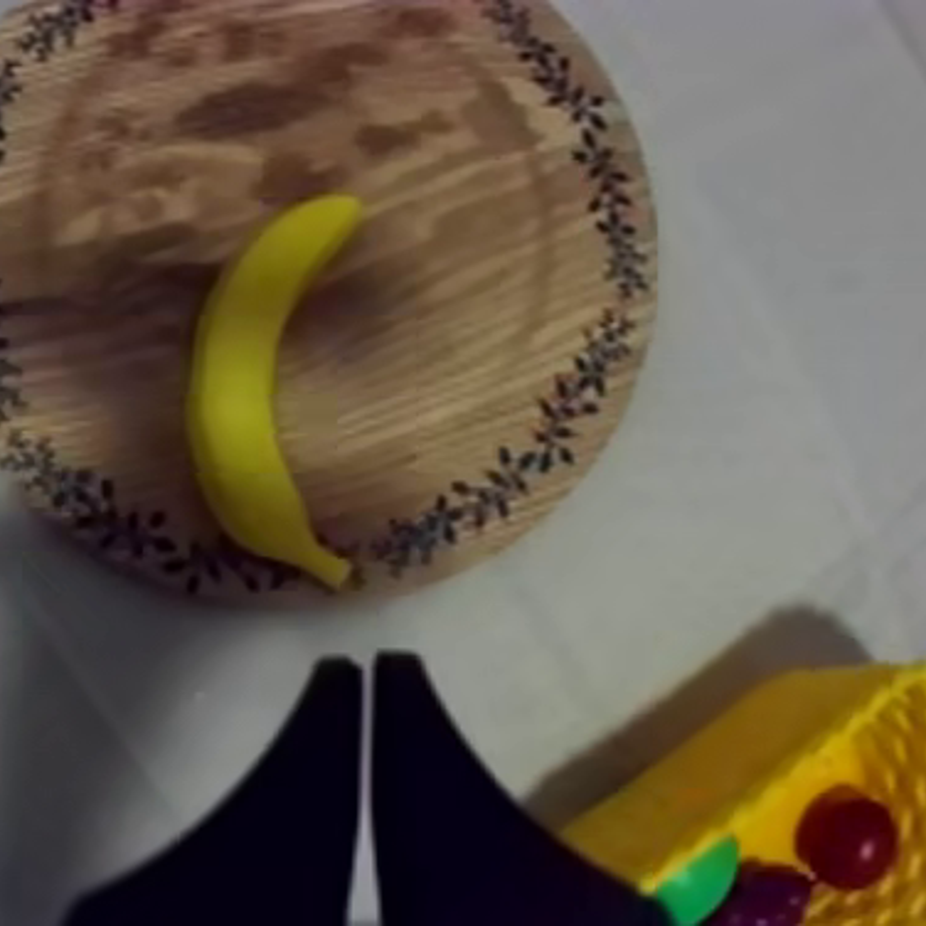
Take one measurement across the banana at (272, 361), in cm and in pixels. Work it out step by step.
Actual size ≈ 12.3 cm
Opposite edges: (267, 558), (276, 218)
Size in pixels = √((276 − 267)² + (558 − 218)²) = 340 px
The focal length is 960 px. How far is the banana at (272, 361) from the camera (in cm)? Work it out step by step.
Distance from the camera = focal length × actual size / size in pixels = 960 × 12.3 / 340 = 34.7 cm
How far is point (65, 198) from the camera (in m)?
0.348
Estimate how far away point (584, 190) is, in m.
0.391
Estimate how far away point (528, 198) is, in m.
0.391
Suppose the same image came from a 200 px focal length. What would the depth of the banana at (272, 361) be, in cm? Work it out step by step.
Distance from the camera = focal length × actual size / size in pixels = 200 × 12.3 / 340 = 7.2 cm
